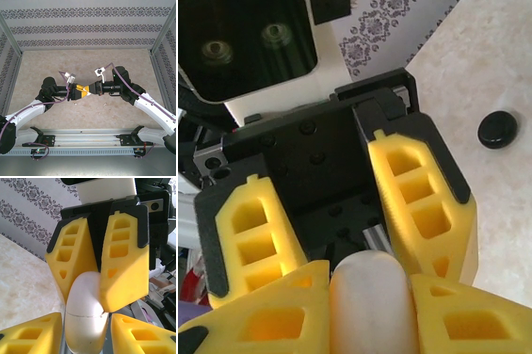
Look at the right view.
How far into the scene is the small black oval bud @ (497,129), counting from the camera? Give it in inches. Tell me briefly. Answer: The z-distance from the camera to the small black oval bud @ (497,129) is 17.4in.
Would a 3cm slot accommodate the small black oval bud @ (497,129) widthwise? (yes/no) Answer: No.
